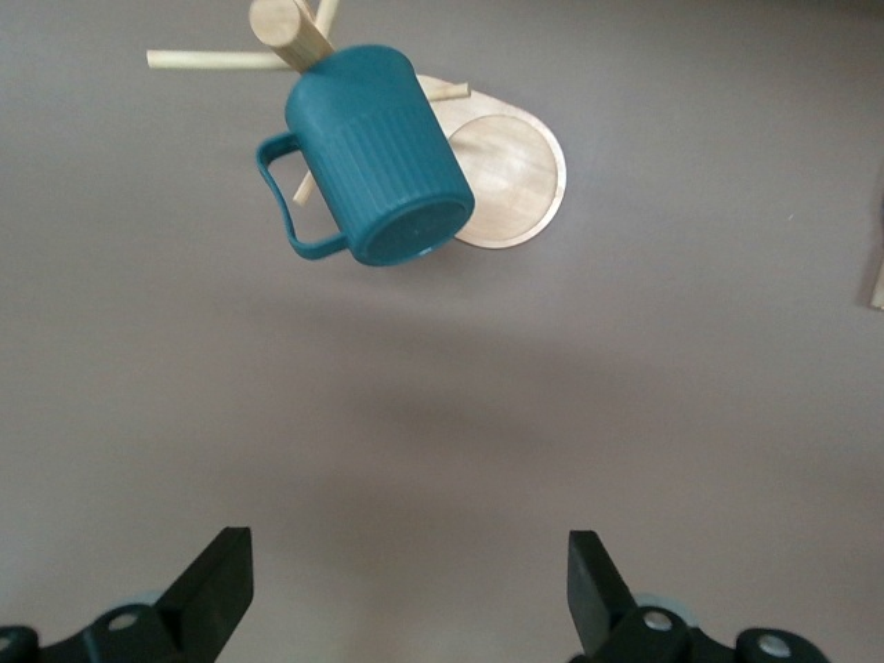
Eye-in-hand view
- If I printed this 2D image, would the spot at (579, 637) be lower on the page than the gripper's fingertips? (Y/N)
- Y.
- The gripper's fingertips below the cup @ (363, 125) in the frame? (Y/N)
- Y.
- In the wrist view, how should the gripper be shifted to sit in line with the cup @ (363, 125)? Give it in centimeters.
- Left 3.2 cm, then up 16.1 cm.
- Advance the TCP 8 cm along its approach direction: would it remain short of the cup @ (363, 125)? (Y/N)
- Y.
